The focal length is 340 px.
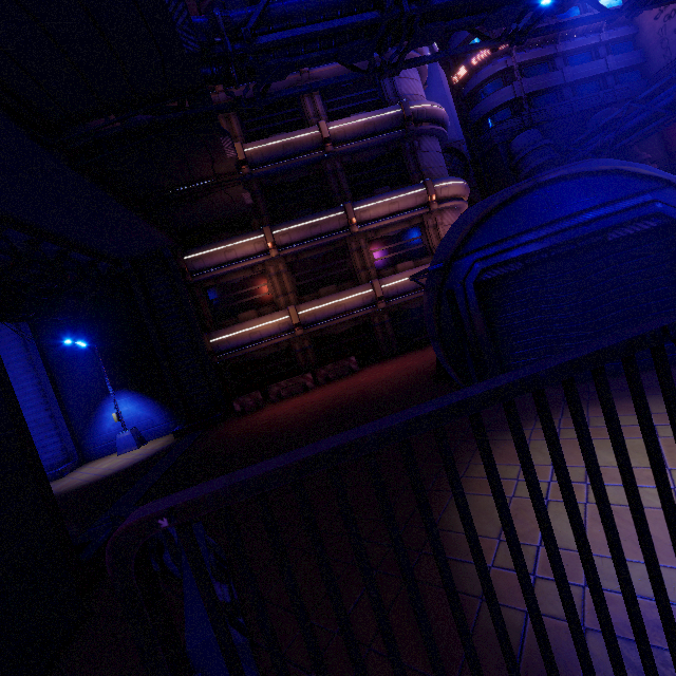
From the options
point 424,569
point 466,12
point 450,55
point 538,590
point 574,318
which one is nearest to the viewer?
point 538,590

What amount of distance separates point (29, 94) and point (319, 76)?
1682 cm

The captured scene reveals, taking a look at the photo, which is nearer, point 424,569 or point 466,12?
point 424,569

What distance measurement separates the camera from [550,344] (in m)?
8.27

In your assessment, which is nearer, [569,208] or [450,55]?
[569,208]

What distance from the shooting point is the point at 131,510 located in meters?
6.66

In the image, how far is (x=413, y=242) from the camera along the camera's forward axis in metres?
21.2

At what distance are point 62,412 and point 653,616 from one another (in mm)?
22600

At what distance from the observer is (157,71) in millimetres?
8023

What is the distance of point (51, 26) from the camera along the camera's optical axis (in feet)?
20.9

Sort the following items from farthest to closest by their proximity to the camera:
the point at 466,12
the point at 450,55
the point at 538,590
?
the point at 450,55 > the point at 466,12 > the point at 538,590

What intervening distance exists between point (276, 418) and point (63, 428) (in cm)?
1220

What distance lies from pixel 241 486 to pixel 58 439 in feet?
73.9

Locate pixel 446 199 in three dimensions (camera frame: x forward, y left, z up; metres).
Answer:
(20.66, -6.62, 8.49)

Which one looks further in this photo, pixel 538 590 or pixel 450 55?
pixel 450 55

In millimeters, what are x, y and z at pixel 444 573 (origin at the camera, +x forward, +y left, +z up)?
(1247, -392, -867)

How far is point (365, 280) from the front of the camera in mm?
20250

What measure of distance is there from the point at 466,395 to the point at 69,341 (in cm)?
1952

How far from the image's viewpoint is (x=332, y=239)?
19.6m

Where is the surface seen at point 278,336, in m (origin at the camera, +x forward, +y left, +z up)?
(19.45, 3.43, 0.09)

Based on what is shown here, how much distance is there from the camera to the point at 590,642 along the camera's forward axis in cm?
284

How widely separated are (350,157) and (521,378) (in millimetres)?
22063

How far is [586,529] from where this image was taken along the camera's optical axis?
3.95 m
